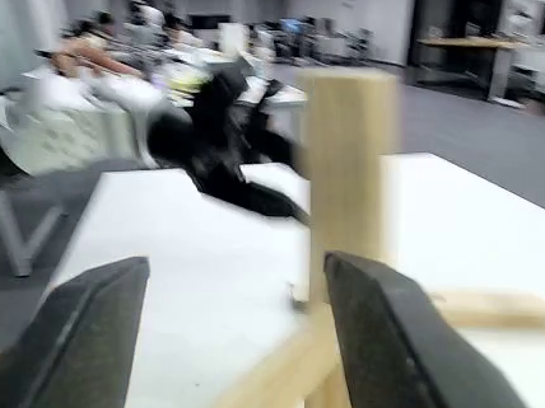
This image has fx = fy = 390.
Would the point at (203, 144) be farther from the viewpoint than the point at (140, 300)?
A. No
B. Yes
B
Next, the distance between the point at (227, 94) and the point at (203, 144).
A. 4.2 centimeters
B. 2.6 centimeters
A
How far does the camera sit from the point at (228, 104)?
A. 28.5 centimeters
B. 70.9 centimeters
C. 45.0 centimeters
A
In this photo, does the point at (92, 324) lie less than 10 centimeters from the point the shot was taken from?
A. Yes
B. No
A
